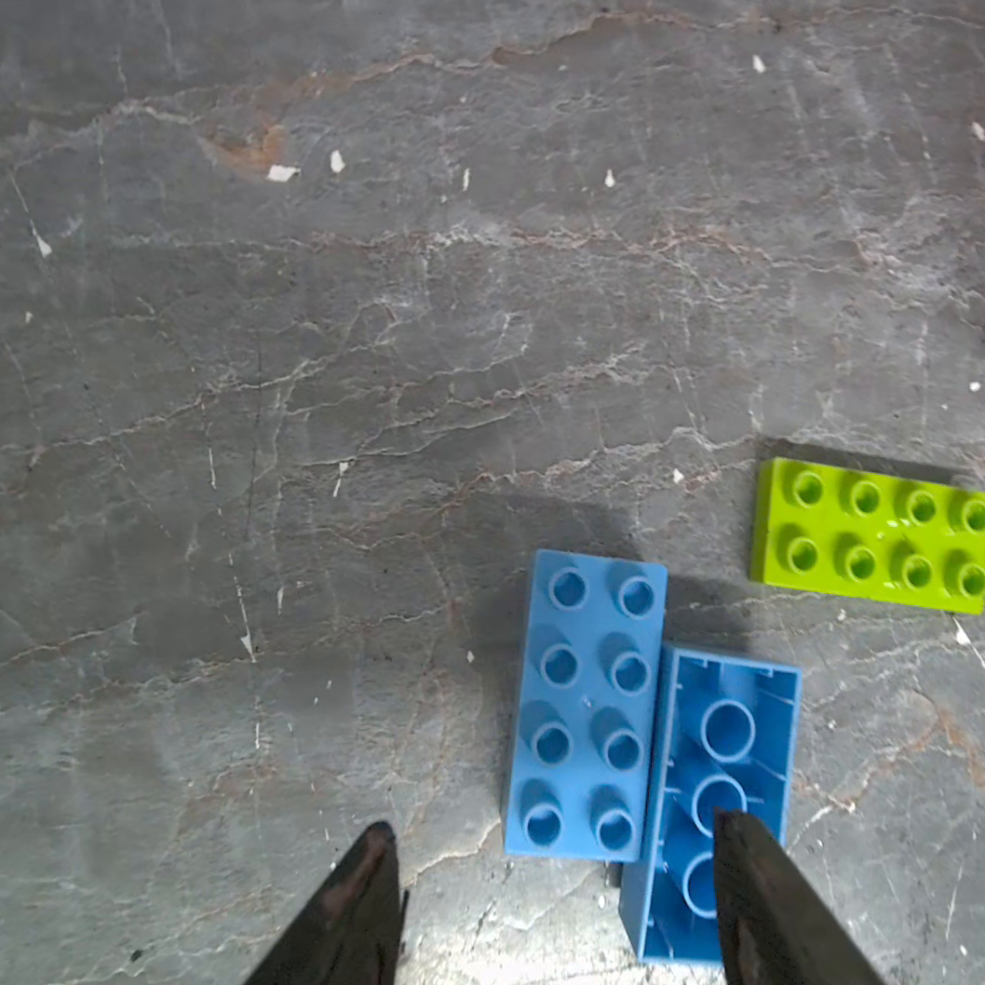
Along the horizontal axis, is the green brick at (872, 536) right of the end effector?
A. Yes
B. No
A

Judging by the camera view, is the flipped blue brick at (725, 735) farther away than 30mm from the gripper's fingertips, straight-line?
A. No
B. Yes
B

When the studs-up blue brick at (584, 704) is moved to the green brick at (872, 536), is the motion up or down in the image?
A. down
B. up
B

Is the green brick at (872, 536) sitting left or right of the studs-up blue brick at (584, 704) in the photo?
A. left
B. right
B

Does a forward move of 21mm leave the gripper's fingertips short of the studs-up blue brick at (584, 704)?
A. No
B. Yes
B

